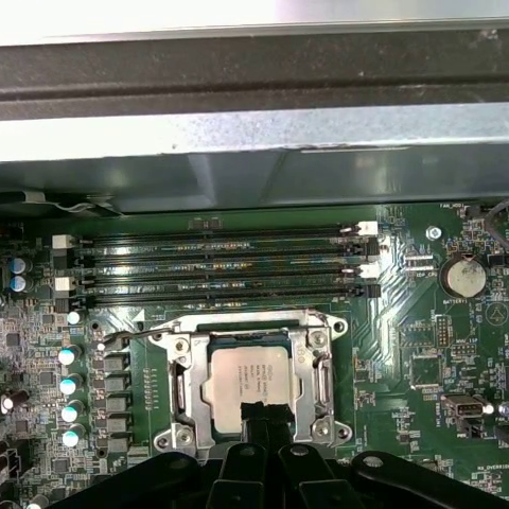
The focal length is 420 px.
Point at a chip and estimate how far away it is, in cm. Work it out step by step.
Position in the image: (247, 373)
Edge pixels: (202, 391), (290, 388)
Size in pixels = √((290 − 202)² + (391 − 388)²) = 88 px
Physical size ≈ 4.4 cm
Depth = focal length × physical size / size in pixels = 420 × 4.4 / 88 = 21.0 cm
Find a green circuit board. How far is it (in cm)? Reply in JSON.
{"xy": [420, 344], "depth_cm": 21.9}
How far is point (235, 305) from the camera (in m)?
0.22
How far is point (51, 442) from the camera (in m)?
0.22
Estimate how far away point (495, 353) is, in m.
0.22
